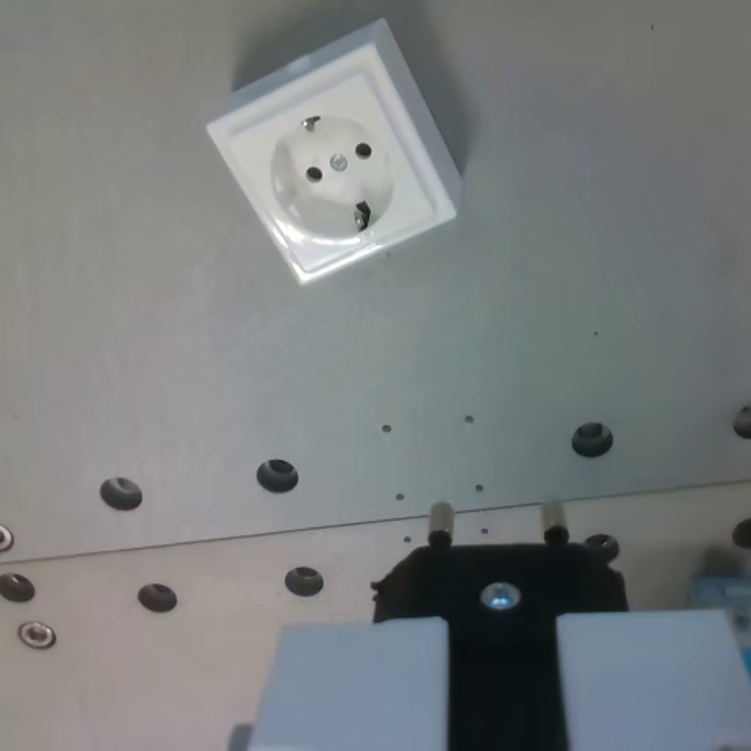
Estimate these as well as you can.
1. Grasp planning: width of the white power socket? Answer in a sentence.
Edge to edge, the white power socket spans 2.7 inches.
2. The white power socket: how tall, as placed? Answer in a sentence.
The white power socket rises 2.1 inches from the work surface.
